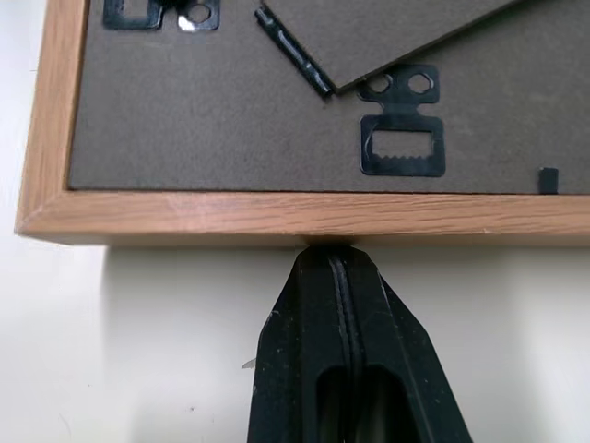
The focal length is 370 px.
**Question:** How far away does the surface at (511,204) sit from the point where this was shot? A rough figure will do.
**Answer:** Its depth is about 0.08 m.

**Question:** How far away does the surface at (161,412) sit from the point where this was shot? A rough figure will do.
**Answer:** Its depth is about 0.10 m.

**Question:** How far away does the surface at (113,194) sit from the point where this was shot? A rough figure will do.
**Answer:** Its depth is about 0.08 m.

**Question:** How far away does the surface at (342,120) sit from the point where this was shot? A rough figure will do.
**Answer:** Its depth is about 0.09 m.

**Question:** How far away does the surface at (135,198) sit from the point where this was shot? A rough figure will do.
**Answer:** Its depth is about 0.08 m.

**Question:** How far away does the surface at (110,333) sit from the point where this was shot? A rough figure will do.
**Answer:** Its depth is about 0.10 m.

